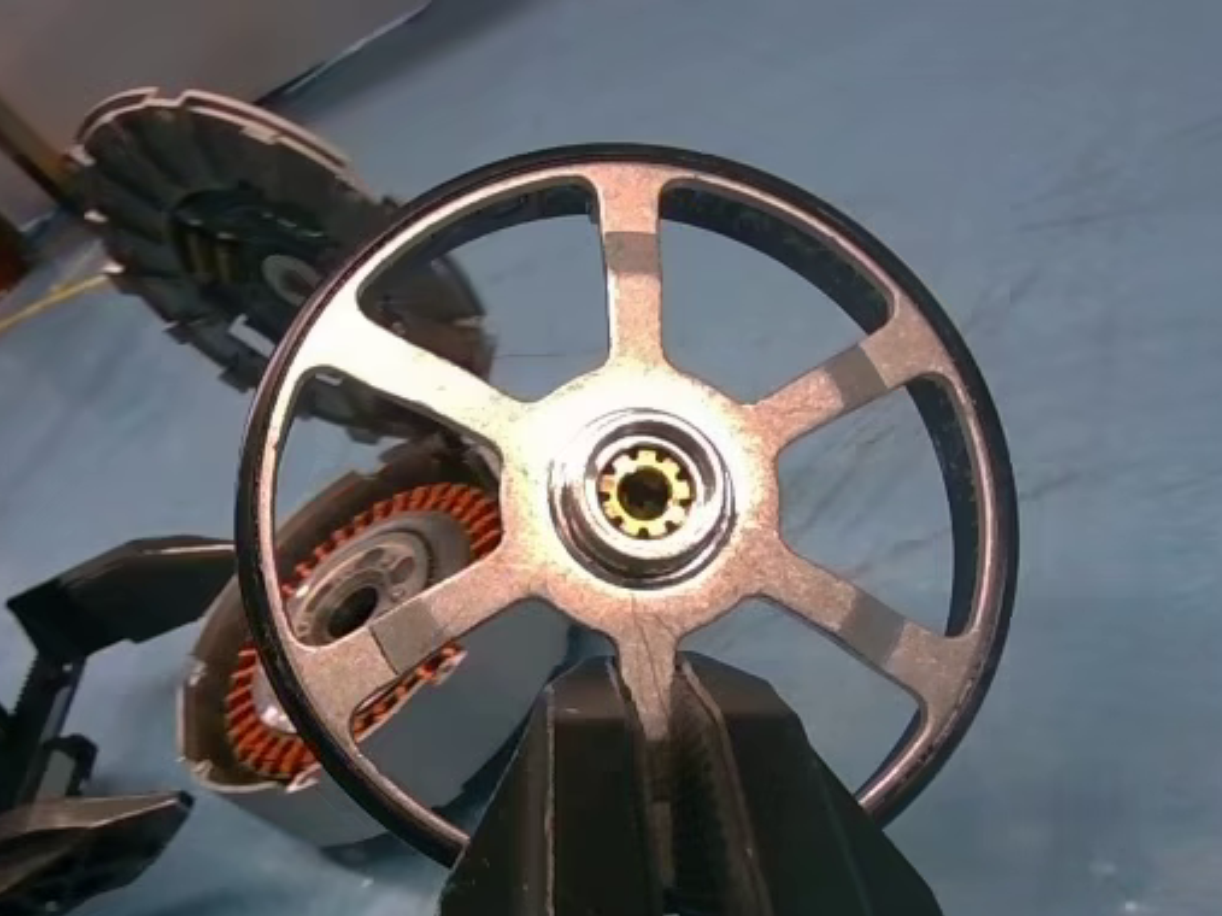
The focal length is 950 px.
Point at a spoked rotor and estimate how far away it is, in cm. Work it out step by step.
Location: (635, 476)
Endpoints: (239, 531), (1007, 455)
Apparent span = √((1007 − 239)² + (531 − 455)²) = 772 px
Physical span ≈ 8.1 cm
Depth = focal length × physical span ÷ apparent span = 950 × 8.1 ÷ 772 = 10.0 cm
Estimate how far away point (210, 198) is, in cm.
17.2
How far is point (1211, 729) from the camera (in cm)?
15.2
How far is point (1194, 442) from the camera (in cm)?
18.2
